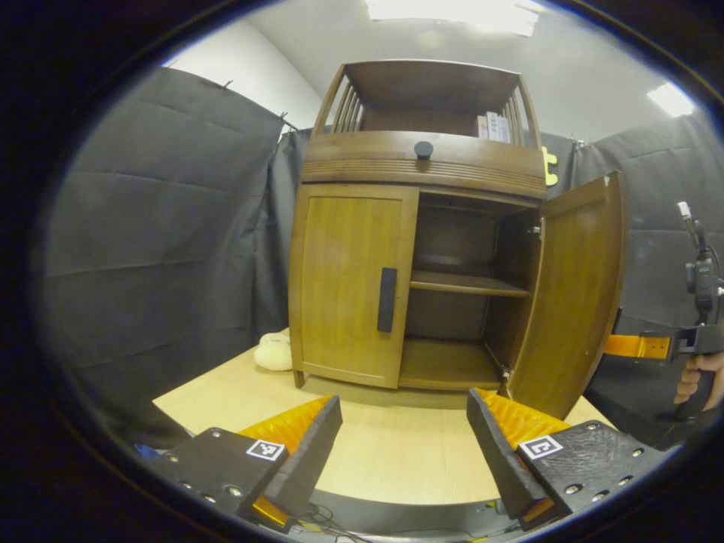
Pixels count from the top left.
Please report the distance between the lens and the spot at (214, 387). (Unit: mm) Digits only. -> 507
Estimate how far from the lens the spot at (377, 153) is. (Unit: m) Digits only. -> 0.472
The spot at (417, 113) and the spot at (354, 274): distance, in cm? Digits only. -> 83.6
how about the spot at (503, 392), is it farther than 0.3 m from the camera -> yes
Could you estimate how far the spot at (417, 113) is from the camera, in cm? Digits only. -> 78.4
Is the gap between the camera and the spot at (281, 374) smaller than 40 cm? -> no
